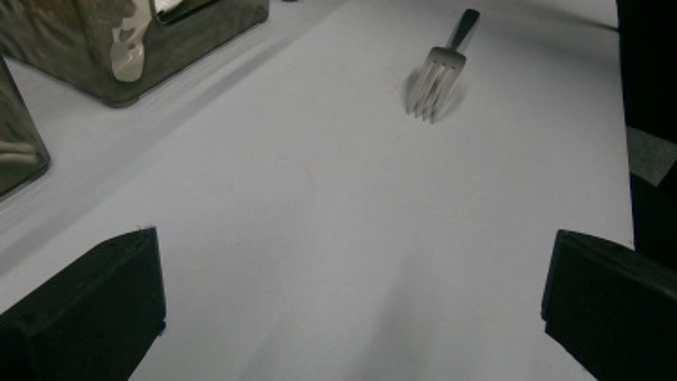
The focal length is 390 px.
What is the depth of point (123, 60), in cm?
19.3
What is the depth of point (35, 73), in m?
0.22
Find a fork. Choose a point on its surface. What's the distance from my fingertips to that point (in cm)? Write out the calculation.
Where the fingertips would meet: at (351, 242), depth ≈ 11.4 cm
Fork: at (443, 65), depth ≈ 24.4 cm
Forward = object depth - fingertip depth = 24.4 - 11.4 = 13.0 cm
Right of the fingertips ≈ 6.9 cm
Down from the fingertips ≈ -10.2 cm
Total distance = √(forward² + right² + down²) = √(13.0² + 6.9² + (-10.2)²) = 17.9 cm
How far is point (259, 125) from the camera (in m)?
0.21
